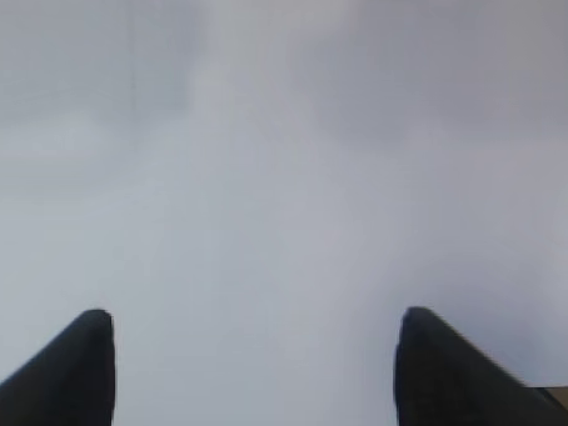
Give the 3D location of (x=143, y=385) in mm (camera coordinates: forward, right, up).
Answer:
(247, -56, -69)

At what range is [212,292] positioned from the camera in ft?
0.799

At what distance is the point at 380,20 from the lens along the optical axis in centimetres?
23.0

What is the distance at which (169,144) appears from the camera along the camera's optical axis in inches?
8.93

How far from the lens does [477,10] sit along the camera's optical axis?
0.235 metres

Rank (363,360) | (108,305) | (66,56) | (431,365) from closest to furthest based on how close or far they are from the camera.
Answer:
(431,365) < (66,56) < (108,305) < (363,360)

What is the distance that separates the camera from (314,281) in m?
0.250

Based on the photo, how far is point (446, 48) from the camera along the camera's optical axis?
0.237 m

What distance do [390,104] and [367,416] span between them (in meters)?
0.132

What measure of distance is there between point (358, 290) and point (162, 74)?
116 millimetres

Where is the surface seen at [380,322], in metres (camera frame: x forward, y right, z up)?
(0.260, 0.040, -0.045)

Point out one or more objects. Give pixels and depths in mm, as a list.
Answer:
- white table (244,160): 234 mm

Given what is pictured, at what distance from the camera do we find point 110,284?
23.5 centimetres

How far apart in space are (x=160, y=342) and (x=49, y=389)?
0.160 metres

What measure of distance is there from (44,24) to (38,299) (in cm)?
10.2

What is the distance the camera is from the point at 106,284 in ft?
0.771

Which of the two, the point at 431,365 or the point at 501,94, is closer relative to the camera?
the point at 431,365
